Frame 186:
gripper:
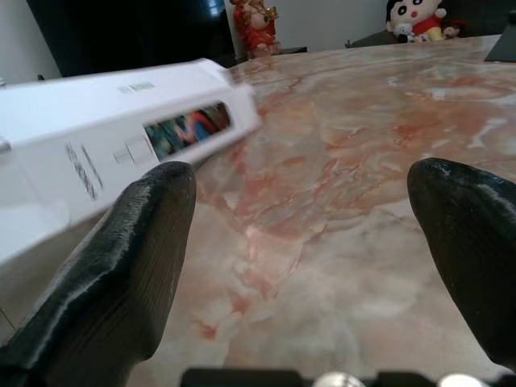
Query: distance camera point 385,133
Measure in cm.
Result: 32.9
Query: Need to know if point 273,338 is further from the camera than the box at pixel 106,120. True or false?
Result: false
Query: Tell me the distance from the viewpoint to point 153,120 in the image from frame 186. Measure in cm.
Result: 26.7
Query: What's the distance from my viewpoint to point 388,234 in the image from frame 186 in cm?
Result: 21.8
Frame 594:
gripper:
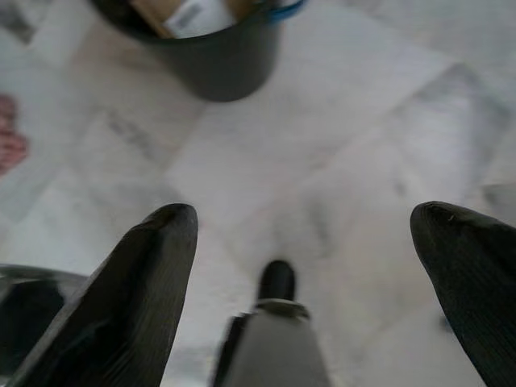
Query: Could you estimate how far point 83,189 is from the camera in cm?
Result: 68.1
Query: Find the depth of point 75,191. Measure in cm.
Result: 68.2
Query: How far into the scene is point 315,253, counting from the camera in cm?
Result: 62.6
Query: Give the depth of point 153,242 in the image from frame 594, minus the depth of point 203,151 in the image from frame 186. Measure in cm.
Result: -24.2
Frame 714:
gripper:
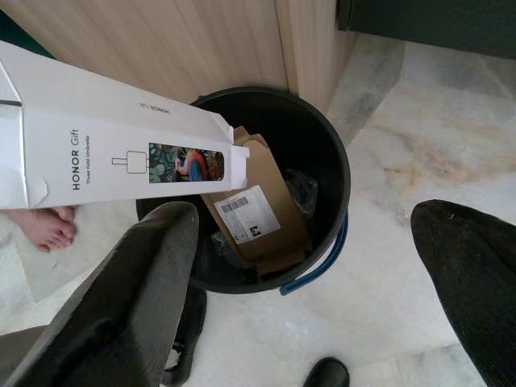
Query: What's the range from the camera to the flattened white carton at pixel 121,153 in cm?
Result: 24.6
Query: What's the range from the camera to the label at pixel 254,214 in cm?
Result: 57.2
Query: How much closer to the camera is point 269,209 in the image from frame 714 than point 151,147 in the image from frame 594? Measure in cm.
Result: 10.9
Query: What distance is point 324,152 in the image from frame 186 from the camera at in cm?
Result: 32.1
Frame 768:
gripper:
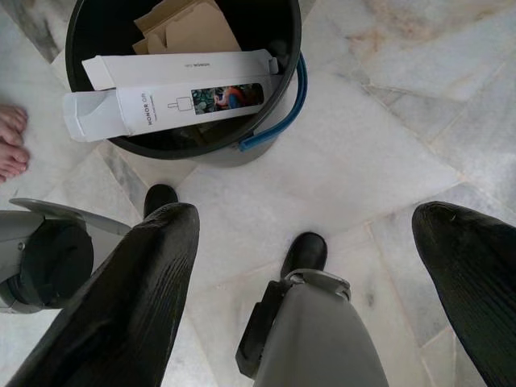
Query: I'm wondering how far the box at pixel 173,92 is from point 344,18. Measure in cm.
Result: 39.5
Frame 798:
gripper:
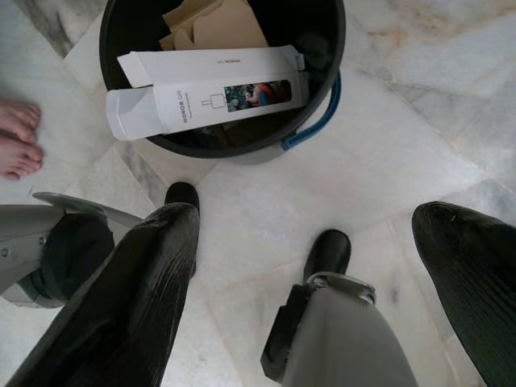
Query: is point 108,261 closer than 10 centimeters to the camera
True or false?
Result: true
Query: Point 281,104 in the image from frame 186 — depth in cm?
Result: 49.5
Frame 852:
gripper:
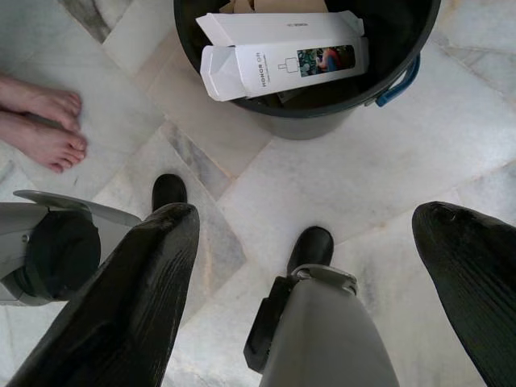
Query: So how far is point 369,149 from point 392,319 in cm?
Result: 31.5
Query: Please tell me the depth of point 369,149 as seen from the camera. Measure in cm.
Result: 60.5
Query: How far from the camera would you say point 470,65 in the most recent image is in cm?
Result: 58.6
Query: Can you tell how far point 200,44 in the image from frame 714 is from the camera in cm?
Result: 44.9
